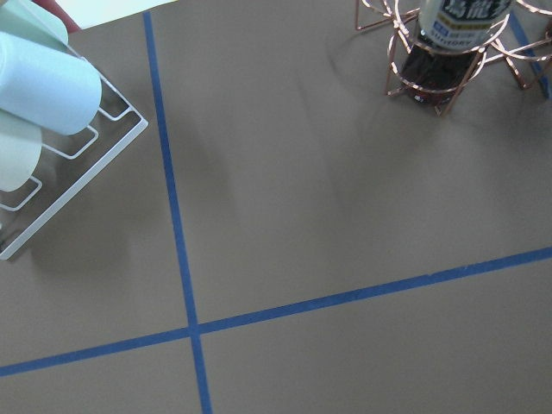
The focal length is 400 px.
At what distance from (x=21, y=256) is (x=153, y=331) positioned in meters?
0.179

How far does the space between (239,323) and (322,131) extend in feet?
0.701

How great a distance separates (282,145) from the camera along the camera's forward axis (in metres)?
0.428

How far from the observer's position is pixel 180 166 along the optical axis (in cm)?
44.1

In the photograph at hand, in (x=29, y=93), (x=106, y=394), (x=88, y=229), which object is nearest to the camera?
(x=29, y=93)

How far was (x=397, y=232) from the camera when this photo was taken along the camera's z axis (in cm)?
38.8

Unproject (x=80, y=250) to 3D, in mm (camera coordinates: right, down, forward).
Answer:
(-213, 45, 436)

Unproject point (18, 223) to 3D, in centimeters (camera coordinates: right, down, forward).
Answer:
(-29.3, 1.6, 45.4)

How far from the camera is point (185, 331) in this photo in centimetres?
39.8

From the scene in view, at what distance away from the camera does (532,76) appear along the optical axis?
1.324 ft

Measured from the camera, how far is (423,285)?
374mm

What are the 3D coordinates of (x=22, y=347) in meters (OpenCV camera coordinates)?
(-0.268, 0.145, 0.421)

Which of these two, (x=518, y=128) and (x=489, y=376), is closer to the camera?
(x=489, y=376)

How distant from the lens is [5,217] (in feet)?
1.505

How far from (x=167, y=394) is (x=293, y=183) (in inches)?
9.51

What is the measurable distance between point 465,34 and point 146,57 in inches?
13.92

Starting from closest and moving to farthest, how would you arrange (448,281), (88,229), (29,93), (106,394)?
(29,93), (448,281), (106,394), (88,229)

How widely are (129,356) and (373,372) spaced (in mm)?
238

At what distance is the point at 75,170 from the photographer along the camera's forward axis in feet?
1.505

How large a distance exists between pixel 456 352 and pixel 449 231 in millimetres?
109

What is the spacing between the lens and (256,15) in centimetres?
47.2

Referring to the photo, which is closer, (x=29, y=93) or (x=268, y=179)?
(x=29, y=93)

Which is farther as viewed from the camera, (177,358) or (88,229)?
(88,229)
